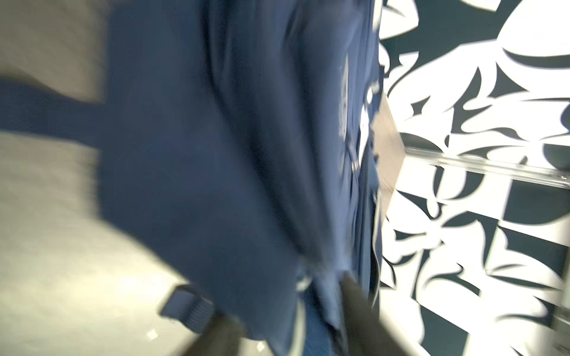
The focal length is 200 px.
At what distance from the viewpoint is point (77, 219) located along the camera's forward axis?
13.0cm

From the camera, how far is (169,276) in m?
0.18

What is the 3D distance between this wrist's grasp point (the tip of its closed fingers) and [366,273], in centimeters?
30.7

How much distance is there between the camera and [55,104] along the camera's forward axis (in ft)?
0.37

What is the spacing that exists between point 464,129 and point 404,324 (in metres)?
0.62

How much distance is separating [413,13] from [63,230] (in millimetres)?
509

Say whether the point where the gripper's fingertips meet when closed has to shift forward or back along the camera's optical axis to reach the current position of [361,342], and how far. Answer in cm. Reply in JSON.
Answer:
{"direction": "back", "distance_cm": 2.2}

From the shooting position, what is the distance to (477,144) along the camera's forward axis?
23.97 inches

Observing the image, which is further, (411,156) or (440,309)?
(411,156)

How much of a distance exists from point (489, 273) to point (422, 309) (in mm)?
223

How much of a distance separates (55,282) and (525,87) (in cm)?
69.6

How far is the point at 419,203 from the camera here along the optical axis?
0.75 m

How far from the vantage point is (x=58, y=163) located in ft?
0.39

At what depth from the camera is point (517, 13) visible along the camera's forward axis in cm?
29.2

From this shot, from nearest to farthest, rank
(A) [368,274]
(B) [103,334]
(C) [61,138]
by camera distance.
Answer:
1. (C) [61,138]
2. (B) [103,334]
3. (A) [368,274]

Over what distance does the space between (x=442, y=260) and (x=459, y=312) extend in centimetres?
13.8

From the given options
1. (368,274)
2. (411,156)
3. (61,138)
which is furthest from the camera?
(411,156)

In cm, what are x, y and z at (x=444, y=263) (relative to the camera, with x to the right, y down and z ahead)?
(51.1, 28.7, 66.4)

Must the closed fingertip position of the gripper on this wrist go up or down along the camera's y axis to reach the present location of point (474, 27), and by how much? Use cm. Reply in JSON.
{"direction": "up", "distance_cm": 27.4}

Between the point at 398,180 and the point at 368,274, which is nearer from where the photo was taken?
the point at 368,274

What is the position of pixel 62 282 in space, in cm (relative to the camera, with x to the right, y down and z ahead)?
(-15.0, 6.9, 13.1)

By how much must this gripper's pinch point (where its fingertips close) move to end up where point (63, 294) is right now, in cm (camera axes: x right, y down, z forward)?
(-15.1, 2.5, 3.8)

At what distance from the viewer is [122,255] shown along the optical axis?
5.97 inches

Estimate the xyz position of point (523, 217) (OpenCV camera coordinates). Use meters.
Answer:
(0.695, 0.129, 0.594)

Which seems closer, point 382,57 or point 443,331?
point 382,57

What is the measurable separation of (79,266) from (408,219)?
0.87 metres

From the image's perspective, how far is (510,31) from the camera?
314mm
